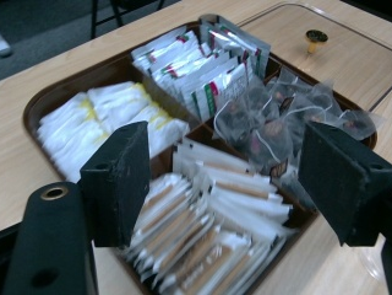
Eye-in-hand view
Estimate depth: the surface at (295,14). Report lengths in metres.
0.475 metres.
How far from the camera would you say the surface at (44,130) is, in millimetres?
259 millimetres.
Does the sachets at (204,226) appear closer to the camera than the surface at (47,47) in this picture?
Yes.
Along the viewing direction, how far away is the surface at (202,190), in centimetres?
21.5 centimetres.
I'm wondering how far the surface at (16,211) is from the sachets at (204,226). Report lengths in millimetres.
185 millimetres.
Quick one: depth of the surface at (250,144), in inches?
9.0 inches.
